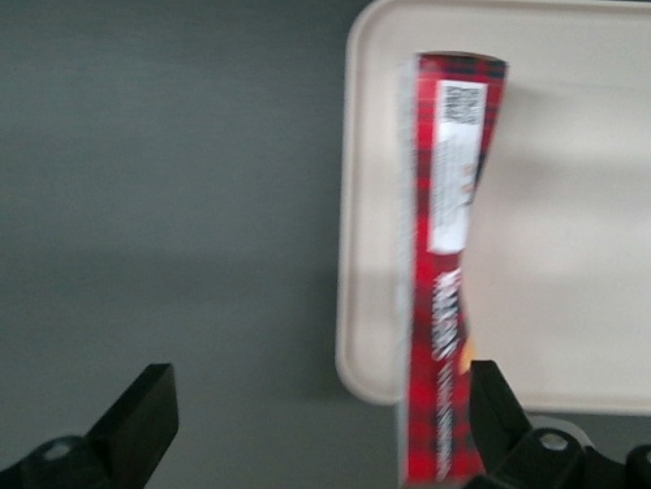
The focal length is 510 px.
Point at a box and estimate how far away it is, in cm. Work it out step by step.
Position in the image: (449, 262)
Edges: (435, 482), (459, 55)
Size in the image = sqrt((459 - 435)**2 + (482 - 55)**2) = 428 px
Physical size ~ 20.3 cm
Distance from the camera = focal length * physical size / size in the image = 510 * 20.3 / 428 = 24.2 cm
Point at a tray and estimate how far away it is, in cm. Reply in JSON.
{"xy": [613, 209], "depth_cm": 32.7}
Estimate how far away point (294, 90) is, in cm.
31.6
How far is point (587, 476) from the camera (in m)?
0.10
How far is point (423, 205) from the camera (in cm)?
22.1
